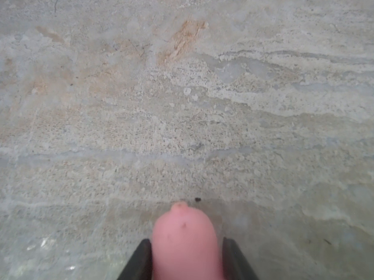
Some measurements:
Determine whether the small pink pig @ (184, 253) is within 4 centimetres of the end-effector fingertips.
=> Yes.
